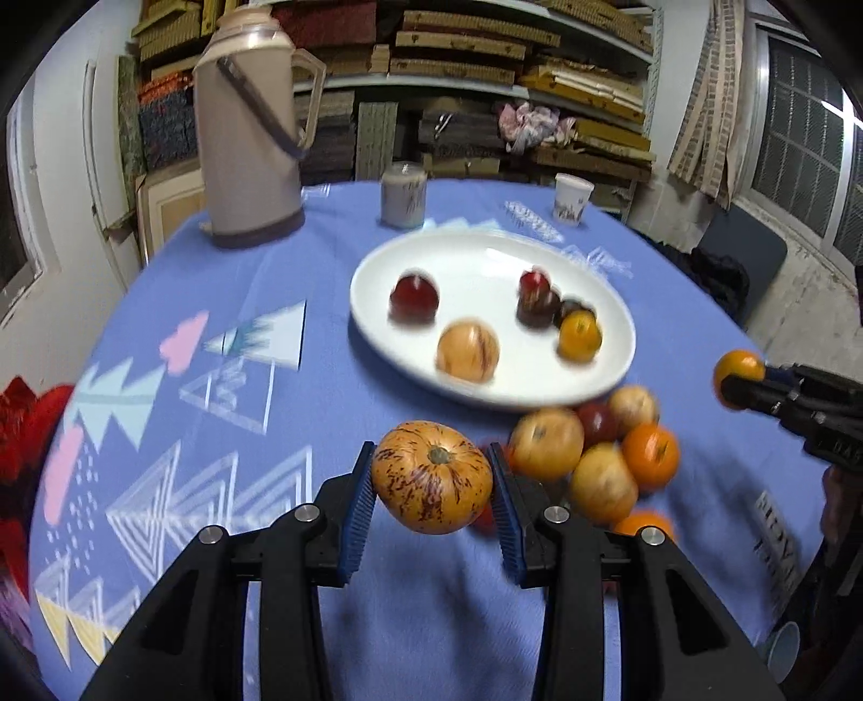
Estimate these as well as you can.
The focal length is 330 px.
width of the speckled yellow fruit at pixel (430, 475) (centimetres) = 4
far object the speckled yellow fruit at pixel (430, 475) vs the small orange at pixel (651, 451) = small orange
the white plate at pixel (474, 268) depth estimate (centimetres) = 36
